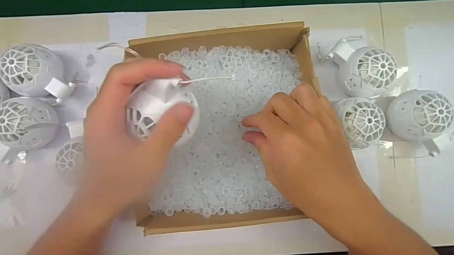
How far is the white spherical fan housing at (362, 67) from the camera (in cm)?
29.7
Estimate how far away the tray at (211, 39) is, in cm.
28.3
